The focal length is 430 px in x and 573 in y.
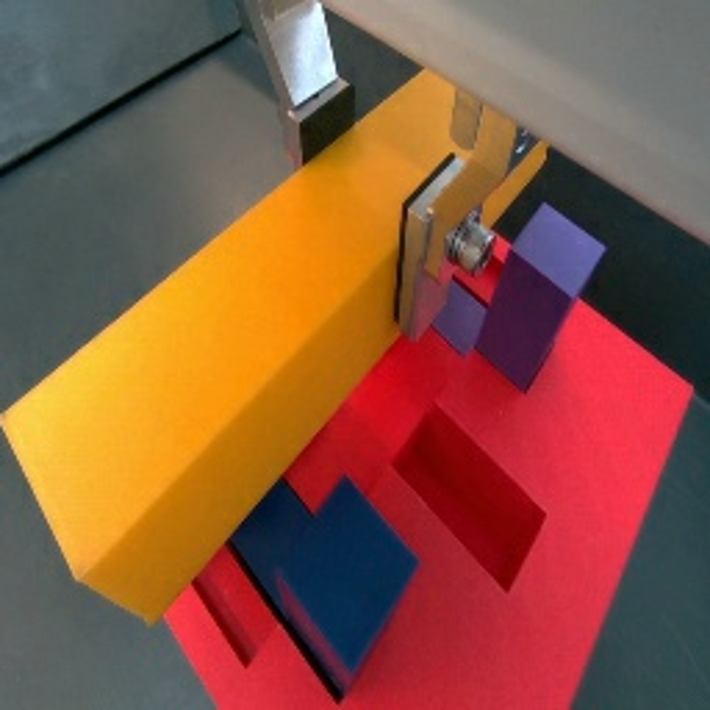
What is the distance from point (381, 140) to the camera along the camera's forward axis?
5.40 inches

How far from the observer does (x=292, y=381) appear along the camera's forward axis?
103 mm

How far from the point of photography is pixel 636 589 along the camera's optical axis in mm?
229

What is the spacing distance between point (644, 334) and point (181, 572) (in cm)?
30.8

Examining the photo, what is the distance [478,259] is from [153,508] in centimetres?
8.5

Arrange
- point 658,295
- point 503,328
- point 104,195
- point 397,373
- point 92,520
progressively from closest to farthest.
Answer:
point 92,520, point 503,328, point 397,373, point 658,295, point 104,195

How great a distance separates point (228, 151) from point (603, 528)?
33.7cm

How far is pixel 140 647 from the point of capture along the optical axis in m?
0.21

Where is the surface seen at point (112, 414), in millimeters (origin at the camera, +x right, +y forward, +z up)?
(-49, 89, -9)

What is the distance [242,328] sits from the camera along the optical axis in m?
0.10

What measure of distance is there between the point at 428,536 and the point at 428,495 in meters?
0.06

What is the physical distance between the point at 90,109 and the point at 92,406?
1.233ft

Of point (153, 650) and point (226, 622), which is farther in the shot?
point (153, 650)

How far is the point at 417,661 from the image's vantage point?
162 millimetres

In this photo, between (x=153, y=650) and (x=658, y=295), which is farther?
(x=658, y=295)

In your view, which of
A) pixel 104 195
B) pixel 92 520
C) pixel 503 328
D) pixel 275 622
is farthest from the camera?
pixel 104 195

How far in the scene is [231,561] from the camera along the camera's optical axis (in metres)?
0.18

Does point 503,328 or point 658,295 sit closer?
point 503,328

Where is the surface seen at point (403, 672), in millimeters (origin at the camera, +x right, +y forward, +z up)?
(21, 160, -89)

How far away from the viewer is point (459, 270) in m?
0.26

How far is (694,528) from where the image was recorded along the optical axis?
0.803 ft

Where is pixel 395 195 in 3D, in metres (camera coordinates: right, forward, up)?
(0.014, 0.125, 0.035)

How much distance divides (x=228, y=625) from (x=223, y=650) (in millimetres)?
15
